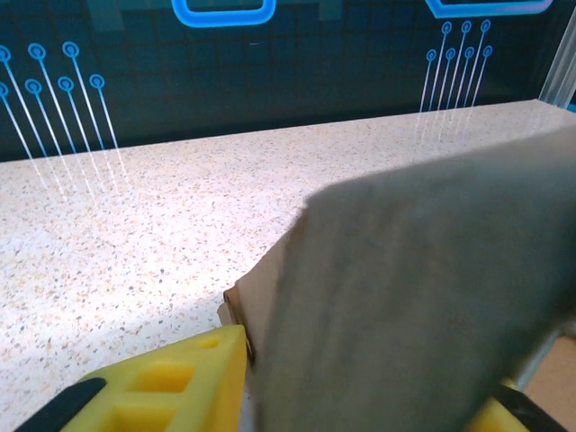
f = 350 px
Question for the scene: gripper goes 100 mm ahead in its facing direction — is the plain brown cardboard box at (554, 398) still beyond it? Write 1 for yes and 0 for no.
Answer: 0
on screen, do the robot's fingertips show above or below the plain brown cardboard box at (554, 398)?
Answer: above
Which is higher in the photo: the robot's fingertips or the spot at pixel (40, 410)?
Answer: the robot's fingertips
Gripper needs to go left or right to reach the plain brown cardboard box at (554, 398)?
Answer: right
